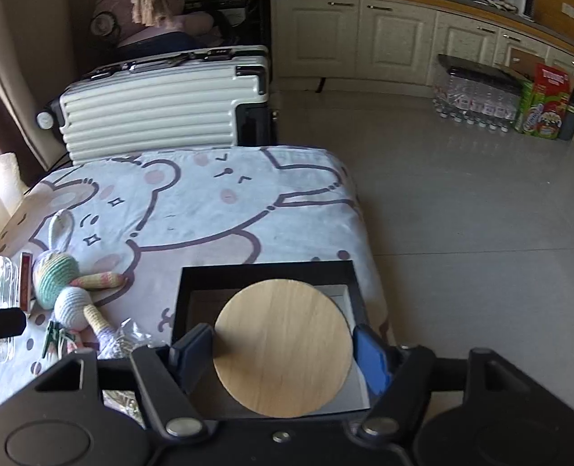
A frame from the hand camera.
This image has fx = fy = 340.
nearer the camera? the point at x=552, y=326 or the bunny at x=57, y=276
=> The bunny at x=57, y=276.
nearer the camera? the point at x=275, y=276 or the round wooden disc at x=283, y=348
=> The round wooden disc at x=283, y=348.
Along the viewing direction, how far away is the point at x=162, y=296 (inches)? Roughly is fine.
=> 16 in.
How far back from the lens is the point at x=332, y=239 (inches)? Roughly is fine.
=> 19 in.
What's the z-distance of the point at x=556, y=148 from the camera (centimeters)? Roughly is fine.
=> 107 cm.
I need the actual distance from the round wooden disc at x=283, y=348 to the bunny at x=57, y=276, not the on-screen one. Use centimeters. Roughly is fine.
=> 39 cm.
